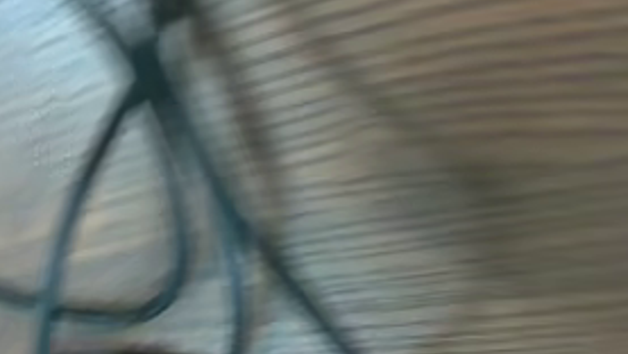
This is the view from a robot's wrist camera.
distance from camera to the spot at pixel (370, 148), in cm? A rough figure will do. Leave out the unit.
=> 13
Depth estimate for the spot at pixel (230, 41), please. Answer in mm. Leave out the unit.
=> 135
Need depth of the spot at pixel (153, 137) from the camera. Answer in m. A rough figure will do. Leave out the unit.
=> 0.15
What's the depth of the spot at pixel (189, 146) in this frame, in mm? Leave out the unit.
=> 146
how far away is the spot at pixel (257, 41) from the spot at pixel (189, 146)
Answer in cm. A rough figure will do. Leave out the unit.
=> 3
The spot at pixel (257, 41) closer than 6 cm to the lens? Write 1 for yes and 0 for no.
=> 0
